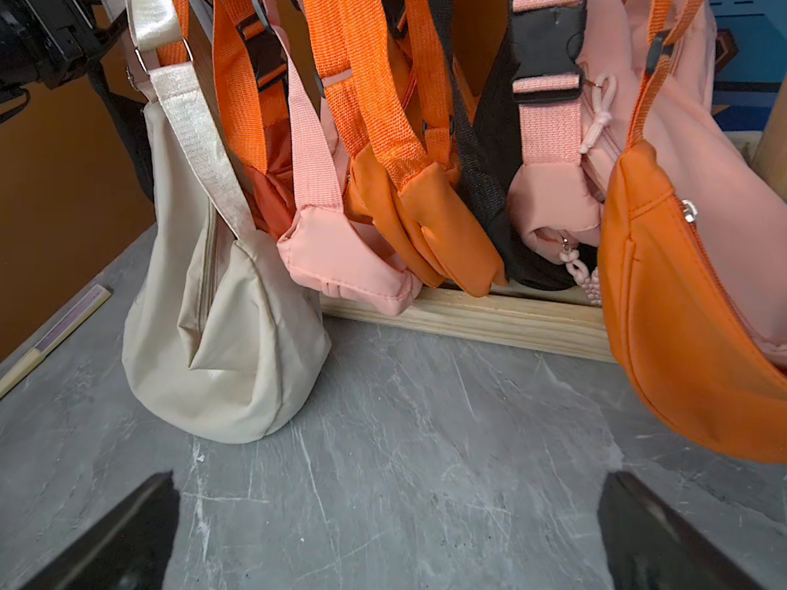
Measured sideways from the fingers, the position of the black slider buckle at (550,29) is eighty-seven millimetres to the right.
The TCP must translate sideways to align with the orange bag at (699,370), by one hundred forty-four millimetres to the right.
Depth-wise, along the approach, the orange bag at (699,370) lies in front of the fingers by ninety-six millimetres.
